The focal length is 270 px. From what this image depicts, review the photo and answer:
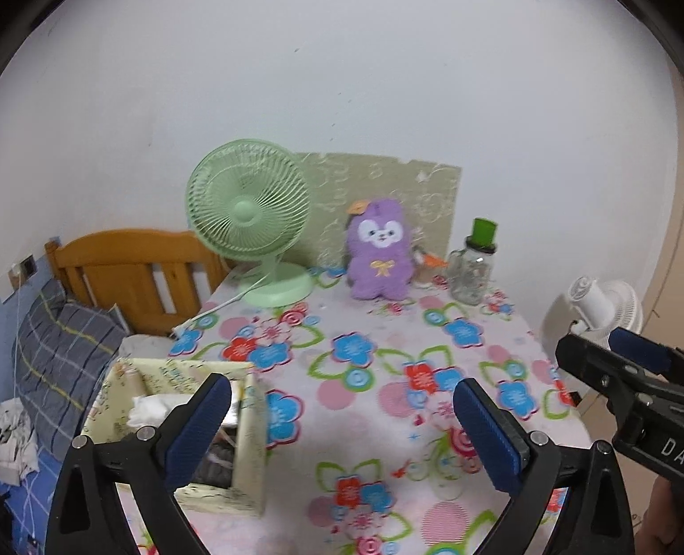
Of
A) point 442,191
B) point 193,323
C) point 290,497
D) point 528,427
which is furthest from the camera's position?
point 442,191

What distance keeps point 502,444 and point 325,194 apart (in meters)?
0.60

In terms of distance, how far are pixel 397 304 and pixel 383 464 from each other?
34.0 cm

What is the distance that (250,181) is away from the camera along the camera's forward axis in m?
0.38

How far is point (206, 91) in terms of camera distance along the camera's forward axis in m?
0.48

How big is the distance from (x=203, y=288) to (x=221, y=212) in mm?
422

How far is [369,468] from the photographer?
0.838ft

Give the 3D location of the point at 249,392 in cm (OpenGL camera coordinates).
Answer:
(-9.1, -11.1, -24.0)

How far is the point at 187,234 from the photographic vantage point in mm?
624

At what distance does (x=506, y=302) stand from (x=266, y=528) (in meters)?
0.65

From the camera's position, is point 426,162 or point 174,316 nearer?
point 426,162

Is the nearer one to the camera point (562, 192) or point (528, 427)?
point (528, 427)

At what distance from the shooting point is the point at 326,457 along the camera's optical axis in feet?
0.88

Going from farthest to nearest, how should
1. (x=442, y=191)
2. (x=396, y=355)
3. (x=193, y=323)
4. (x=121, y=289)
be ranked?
(x=121, y=289) → (x=442, y=191) → (x=193, y=323) → (x=396, y=355)

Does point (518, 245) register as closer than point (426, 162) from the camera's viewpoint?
No

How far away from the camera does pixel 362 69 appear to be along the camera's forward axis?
0.46 meters

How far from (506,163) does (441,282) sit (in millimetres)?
352

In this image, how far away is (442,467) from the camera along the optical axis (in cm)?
25.0

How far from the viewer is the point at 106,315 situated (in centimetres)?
67.3

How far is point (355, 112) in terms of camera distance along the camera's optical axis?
51.5cm

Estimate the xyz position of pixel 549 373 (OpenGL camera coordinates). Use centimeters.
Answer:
(38.2, -16.6, -37.1)

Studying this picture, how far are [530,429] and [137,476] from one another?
0.44 m

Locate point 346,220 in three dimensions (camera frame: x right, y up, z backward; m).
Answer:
(0.011, 0.136, -0.638)
